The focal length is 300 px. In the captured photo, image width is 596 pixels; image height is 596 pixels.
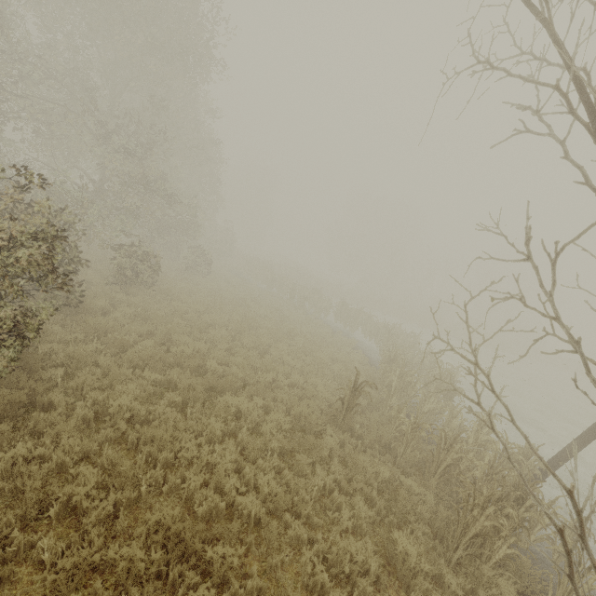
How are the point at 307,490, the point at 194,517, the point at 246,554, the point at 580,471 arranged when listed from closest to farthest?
the point at 246,554 < the point at 194,517 < the point at 307,490 < the point at 580,471

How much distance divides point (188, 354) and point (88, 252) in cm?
1229

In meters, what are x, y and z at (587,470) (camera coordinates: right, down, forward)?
(11.91, 7.11, 12.27)

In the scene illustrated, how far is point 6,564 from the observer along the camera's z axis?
12.1ft

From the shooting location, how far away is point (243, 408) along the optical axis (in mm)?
7648

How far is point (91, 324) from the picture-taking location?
8945mm

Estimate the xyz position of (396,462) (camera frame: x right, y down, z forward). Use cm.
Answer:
(263, 440, 798)

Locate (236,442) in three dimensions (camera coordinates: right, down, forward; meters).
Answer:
(-1.40, 3.27, 6.73)

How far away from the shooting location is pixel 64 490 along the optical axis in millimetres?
4406

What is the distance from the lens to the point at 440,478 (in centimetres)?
725

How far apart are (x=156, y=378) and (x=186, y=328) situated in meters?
3.62

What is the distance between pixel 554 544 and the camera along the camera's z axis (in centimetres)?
665

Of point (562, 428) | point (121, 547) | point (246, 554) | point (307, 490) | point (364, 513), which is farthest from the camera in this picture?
point (562, 428)

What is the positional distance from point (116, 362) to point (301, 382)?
18.4 feet

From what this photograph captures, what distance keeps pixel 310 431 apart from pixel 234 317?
308 inches

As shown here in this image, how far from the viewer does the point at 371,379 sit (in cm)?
1198

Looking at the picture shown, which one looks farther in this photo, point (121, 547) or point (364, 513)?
point (364, 513)

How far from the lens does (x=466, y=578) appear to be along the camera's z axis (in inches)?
200

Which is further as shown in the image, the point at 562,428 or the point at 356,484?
the point at 562,428

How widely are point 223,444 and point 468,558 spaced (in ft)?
16.5

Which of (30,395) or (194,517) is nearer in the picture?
(194,517)

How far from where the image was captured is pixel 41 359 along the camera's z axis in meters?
7.41
